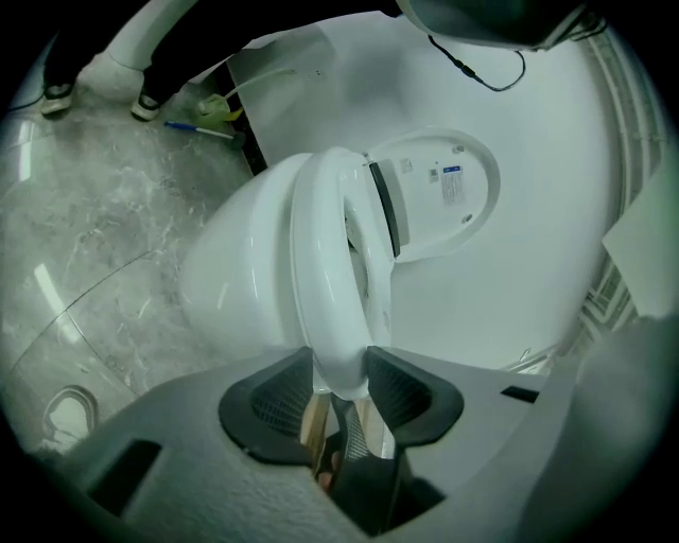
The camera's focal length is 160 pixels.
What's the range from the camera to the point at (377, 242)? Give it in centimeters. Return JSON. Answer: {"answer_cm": 44.1}
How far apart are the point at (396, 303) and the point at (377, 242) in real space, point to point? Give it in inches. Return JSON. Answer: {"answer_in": 21.1}
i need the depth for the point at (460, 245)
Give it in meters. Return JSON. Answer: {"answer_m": 0.522}
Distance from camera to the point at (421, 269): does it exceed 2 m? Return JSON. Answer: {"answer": false}
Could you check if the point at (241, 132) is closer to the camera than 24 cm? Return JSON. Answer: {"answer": false}
